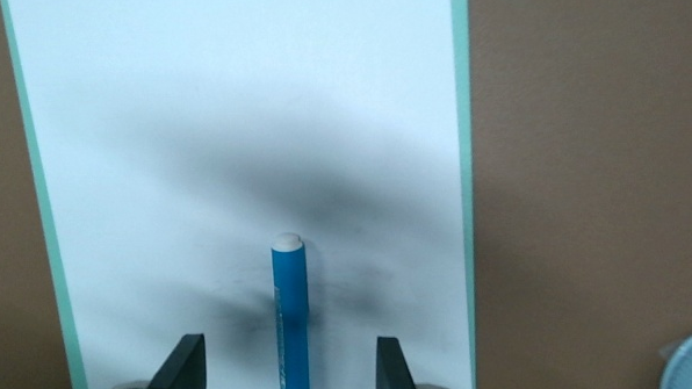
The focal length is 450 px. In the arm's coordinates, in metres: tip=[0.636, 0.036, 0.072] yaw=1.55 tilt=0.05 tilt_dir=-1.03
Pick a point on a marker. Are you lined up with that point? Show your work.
Marker: pixel (288, 322)
Where the gripper would land: (304, 301)
Gap right in the picture ≈ -0.008 m
Gap up in the picture ≈ -0.010 m
Picture right, in the arm's axes = (cos(yaw), sin(yaw)) = (cos(1.55), sin(1.55)) = (0.021, 1.000)
Picture up, in the arm's axes = (-sin(yaw), cos(yaw)) = (-1.000, 0.021)
Move = gap right × picture right + gap up × picture up = -0.008 × (0.021, 1.000) + (-0.010) × (-1.000, 0.021) = (0.010, -0.008) m
Target = tip + move = (0.636, 0.036) + (0.010, -0.008) = (0.646, 0.028) m
Length of the move = √(0.010² + (-0.008)²) = 0.013 m
Lined up (within 0.02 m)? 0.013 < 0.02, so yes
